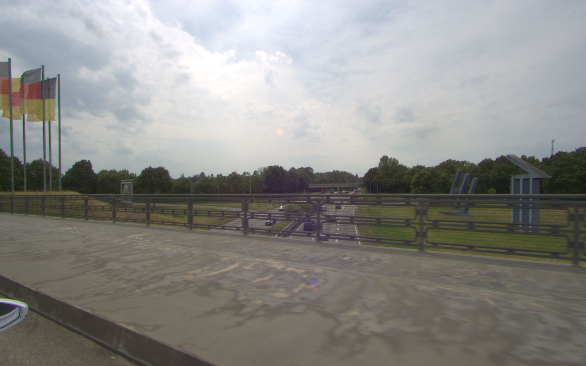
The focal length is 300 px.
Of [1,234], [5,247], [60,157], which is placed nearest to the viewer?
[5,247]

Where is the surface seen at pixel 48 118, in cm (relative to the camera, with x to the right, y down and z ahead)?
(-3936, -1080, 4824)

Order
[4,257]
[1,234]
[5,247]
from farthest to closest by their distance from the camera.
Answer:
[1,234], [5,247], [4,257]

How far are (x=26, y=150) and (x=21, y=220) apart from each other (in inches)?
1996

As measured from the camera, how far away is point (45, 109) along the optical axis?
4800 centimetres

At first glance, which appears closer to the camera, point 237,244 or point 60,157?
point 237,244

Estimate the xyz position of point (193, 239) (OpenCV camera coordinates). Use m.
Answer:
(-2.55, 1.24, 7.64)

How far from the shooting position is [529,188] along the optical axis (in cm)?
5585

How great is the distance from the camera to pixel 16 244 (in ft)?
24.3

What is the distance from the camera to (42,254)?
6207 mm

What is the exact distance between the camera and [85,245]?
23.1 feet

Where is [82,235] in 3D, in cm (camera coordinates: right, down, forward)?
(-606, 128, 863)

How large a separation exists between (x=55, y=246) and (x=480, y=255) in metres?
42.3

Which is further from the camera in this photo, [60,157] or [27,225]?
[60,157]

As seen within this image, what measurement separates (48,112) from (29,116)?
404 cm

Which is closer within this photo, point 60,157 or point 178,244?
point 178,244

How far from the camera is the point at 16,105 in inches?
1924

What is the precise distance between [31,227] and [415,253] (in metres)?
36.8

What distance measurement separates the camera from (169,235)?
819 cm

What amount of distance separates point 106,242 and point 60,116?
55.2m

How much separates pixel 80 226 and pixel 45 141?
47.4 metres

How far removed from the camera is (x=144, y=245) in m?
6.94

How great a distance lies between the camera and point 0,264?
5.44 meters
